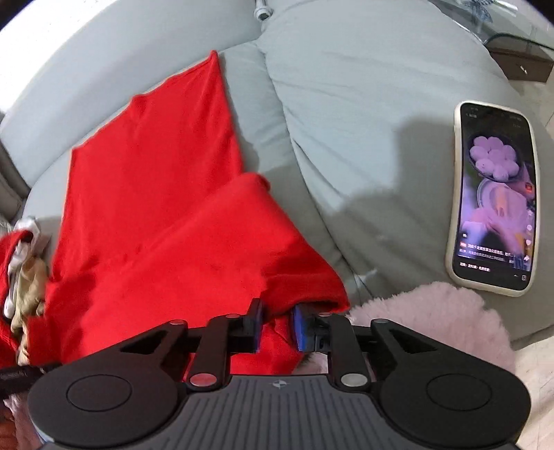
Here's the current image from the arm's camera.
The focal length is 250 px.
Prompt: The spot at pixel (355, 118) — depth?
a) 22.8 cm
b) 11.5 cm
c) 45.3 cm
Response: a)

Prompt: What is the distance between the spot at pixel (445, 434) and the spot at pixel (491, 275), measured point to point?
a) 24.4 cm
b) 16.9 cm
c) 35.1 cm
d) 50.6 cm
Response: b)

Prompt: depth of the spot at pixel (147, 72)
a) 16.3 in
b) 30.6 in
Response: a)

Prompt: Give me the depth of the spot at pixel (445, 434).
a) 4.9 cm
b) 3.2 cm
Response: b)

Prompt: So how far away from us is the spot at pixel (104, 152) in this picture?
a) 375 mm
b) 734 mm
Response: a)

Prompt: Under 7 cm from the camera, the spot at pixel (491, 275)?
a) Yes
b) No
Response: b)

